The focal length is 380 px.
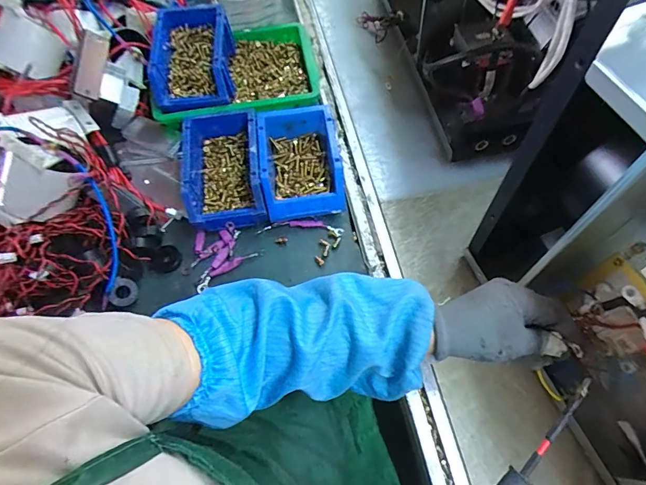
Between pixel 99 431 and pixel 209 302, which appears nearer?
pixel 99 431

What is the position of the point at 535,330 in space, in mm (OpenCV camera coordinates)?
(196, 81, 339)

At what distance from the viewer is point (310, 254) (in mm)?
533

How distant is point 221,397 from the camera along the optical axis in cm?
31.9

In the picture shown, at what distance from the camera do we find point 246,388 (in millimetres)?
339

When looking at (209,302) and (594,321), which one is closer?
(209,302)

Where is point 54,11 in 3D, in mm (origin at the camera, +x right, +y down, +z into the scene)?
(-431, -373, 656)

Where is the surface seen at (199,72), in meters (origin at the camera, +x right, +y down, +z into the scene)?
(-0.185, -0.259, 0.601)

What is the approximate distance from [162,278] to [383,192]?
0.339m

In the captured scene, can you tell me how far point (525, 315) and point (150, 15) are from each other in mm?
760

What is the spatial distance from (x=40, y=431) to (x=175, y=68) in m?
0.546

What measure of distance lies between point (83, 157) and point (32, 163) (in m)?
0.050

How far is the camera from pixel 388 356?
13.14 inches

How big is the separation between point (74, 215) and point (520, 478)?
0.563 metres

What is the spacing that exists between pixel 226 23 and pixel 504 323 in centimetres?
59.3

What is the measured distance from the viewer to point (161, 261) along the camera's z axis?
540 mm

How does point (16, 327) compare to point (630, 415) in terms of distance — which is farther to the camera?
point (630, 415)

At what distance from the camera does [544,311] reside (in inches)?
13.01

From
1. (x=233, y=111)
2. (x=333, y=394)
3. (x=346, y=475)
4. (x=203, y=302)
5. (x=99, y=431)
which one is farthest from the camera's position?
(x=233, y=111)

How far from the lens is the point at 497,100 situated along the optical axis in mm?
639

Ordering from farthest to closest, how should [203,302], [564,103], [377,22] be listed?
[377,22], [203,302], [564,103]

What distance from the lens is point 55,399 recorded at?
207 mm

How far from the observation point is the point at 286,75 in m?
0.654
